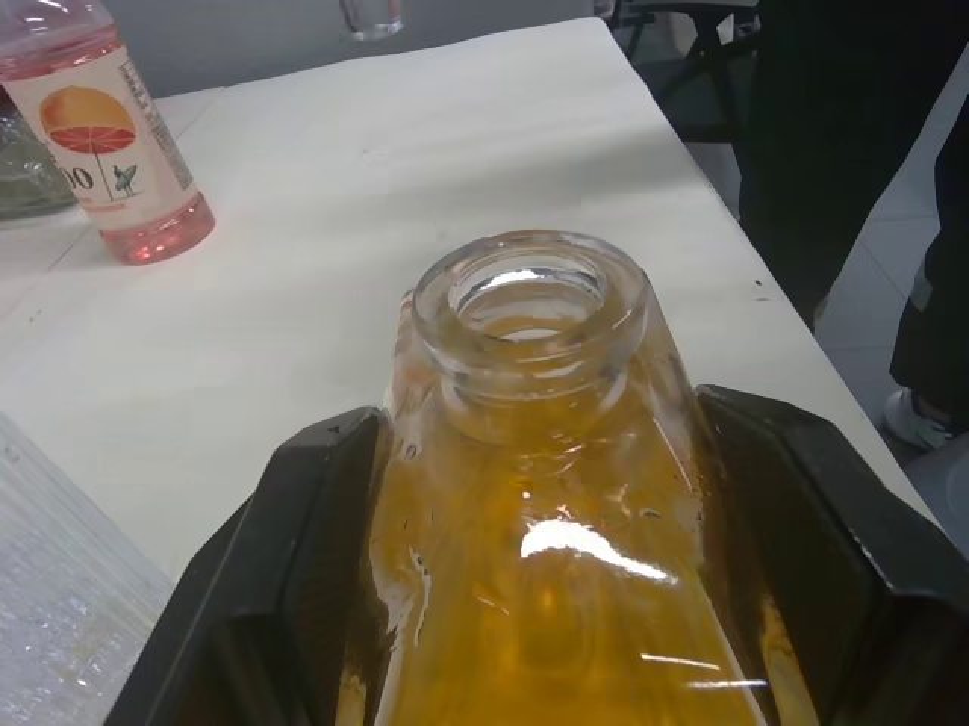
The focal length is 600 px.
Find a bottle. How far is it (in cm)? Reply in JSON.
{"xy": [68, 74], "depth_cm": 28.6}
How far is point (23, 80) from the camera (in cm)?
28.8
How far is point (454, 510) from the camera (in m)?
0.079
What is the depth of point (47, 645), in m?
0.119
